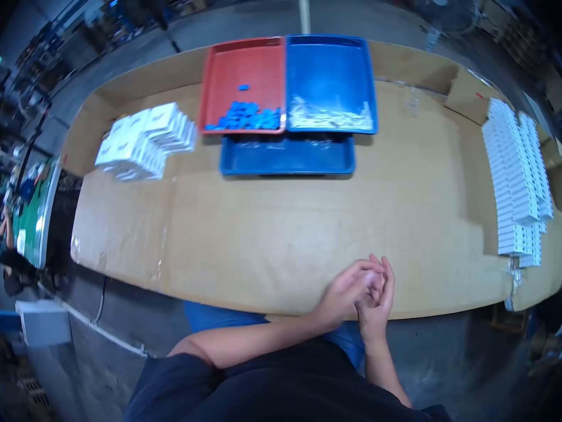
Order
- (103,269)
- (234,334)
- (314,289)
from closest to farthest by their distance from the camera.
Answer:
(234,334) < (314,289) < (103,269)

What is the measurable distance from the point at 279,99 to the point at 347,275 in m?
0.46

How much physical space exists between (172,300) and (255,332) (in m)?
1.26

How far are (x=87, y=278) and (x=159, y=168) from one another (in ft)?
5.57

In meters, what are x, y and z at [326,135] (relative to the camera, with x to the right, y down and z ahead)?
(0.127, -0.208, 0.564)

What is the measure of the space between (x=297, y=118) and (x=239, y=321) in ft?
1.81

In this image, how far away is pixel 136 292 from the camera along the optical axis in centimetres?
125.2

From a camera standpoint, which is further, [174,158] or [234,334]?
[174,158]

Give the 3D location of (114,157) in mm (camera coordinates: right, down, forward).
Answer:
(-466, -157, 462)

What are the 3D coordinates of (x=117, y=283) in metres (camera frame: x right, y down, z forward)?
(-1.266, 0.565, 1.266)

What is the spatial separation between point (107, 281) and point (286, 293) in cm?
166.5

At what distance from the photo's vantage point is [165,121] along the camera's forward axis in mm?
500

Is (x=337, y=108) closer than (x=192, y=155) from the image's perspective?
Yes

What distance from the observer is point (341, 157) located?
0.55 metres

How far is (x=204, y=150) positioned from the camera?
619 mm

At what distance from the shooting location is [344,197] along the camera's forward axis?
1.750ft

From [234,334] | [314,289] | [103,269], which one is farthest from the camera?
[103,269]

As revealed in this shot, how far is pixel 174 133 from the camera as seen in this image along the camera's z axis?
52.4 cm

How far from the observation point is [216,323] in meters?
0.52

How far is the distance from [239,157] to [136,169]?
0.33 metres

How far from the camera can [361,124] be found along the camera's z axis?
0.50 meters

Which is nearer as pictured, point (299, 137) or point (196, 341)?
point (196, 341)

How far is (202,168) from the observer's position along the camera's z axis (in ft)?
1.97
